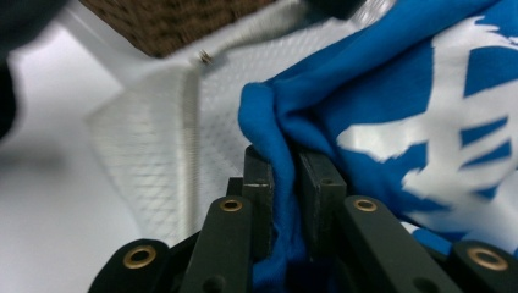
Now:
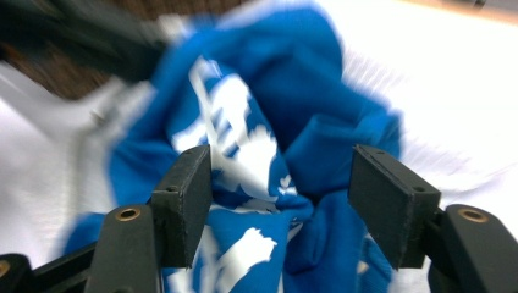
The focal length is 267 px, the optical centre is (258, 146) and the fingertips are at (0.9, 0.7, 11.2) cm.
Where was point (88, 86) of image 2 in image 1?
[174, 43]
